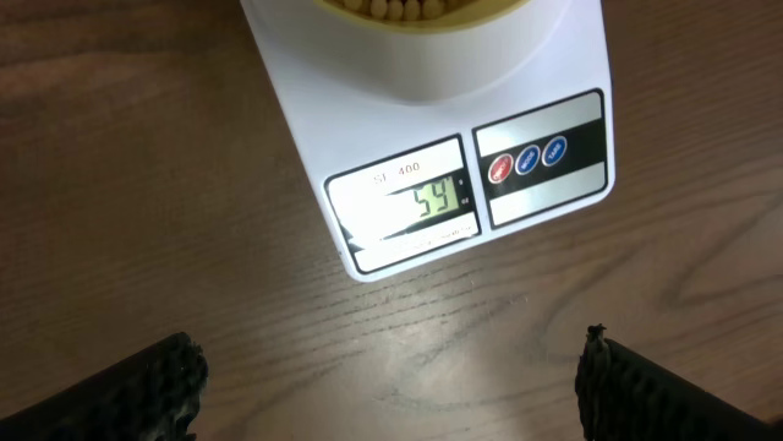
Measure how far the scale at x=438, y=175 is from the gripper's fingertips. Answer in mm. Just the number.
114
